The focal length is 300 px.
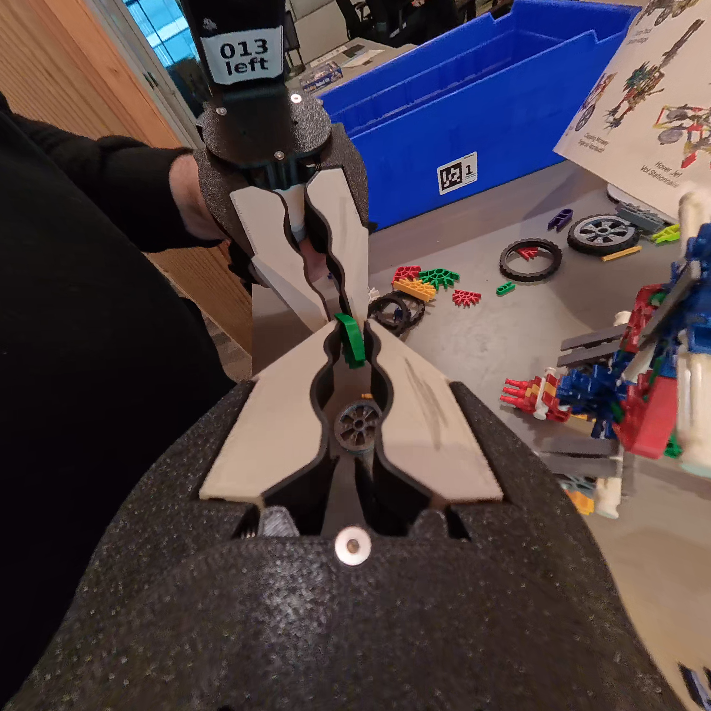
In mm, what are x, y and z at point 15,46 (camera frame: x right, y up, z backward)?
(-481, 437, -422)

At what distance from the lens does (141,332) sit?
0.692ft

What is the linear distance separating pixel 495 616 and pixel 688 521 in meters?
0.164

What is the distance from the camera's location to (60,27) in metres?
0.425

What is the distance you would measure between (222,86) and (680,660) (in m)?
0.340

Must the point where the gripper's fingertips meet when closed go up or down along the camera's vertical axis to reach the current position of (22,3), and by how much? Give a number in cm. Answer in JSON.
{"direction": "up", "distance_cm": 45.7}

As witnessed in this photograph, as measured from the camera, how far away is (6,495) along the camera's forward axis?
131 mm

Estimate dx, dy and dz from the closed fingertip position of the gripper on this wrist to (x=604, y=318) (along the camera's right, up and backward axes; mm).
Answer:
(169, 10, -51)

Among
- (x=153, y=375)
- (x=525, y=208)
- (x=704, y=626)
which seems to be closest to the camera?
(x=704, y=626)

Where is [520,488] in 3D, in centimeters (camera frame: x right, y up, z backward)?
(3.6, -2.9, -6.5)

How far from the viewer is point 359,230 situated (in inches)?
6.45

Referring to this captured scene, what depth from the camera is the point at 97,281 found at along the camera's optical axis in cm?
19.5

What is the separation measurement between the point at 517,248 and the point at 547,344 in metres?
0.101

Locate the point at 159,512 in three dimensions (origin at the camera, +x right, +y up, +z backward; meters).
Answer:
(-0.039, -0.031, -0.060)

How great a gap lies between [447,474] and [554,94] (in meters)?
0.358

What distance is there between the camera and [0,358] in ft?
0.473

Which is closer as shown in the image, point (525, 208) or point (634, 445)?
point (634, 445)

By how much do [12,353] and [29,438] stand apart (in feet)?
0.143

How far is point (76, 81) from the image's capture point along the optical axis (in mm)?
461

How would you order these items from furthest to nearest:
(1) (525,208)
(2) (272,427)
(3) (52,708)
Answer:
(1) (525,208)
(2) (272,427)
(3) (52,708)

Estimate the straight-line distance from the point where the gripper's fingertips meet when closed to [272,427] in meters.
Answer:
0.084

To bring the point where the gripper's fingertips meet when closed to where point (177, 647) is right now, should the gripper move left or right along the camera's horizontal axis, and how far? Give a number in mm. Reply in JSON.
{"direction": "left", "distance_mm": 25}

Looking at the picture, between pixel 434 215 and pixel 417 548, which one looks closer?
pixel 417 548

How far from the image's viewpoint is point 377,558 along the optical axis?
50 mm

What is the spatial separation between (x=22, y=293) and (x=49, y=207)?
66 millimetres

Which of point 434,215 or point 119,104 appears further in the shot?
point 119,104

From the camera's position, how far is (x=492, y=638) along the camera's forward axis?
42mm
